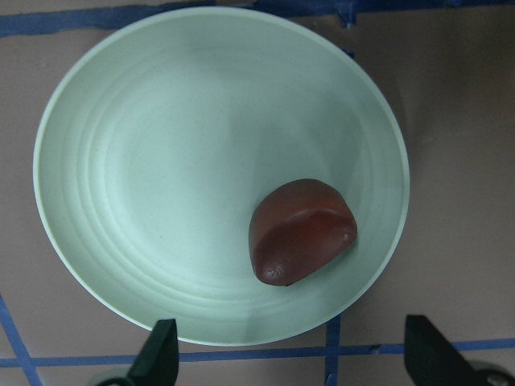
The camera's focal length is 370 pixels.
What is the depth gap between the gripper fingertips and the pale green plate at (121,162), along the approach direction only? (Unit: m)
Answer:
~0.062 m
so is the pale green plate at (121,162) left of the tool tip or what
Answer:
yep
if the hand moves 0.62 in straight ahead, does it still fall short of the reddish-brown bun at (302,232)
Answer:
yep
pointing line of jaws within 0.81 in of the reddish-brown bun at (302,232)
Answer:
nope
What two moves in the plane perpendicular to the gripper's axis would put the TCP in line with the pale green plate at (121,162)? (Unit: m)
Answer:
0.092 m left / 0.069 m up
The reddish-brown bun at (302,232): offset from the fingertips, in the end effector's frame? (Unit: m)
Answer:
0.010 m right / 0.034 m up / 0.037 m forward
